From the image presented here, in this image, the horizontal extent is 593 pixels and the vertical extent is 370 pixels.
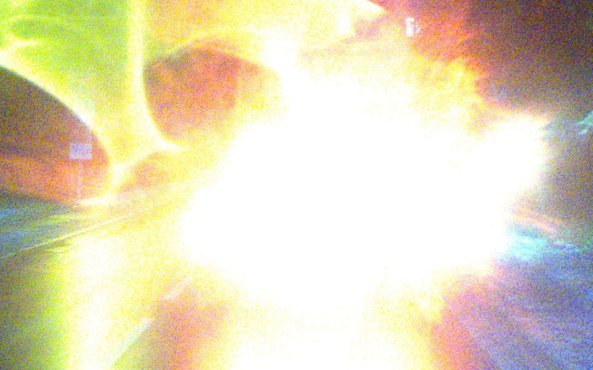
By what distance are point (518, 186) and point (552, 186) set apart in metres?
0.89

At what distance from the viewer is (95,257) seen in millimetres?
49380

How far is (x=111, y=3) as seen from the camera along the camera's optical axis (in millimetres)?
48315

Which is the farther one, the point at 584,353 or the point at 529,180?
the point at 529,180

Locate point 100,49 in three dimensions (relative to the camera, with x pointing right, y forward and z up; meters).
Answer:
(-5.33, 49.02, 3.65)

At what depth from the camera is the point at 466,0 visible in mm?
70339

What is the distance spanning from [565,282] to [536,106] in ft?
81.0

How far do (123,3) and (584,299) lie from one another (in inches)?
1210

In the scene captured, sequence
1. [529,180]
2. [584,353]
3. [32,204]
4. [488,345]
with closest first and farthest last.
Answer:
[584,353] → [488,345] → [32,204] → [529,180]

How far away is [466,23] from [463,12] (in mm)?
717

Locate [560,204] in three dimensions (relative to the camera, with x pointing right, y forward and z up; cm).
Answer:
(681, 4631, -51)

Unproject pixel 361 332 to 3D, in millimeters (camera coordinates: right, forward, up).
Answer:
(632, 17545, -1429)

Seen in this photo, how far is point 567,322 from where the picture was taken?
16.2m

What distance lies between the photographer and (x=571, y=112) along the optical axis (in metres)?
46.2

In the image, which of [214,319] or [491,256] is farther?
[491,256]

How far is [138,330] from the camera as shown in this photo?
53.3ft

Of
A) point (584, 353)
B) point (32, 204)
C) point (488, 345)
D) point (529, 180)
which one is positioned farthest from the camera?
point (529, 180)

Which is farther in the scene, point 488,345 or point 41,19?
point 41,19

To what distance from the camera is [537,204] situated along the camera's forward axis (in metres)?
46.4

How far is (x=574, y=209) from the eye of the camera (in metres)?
39.4

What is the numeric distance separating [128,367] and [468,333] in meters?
4.32

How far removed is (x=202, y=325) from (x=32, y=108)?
47.5 meters

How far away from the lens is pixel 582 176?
152ft
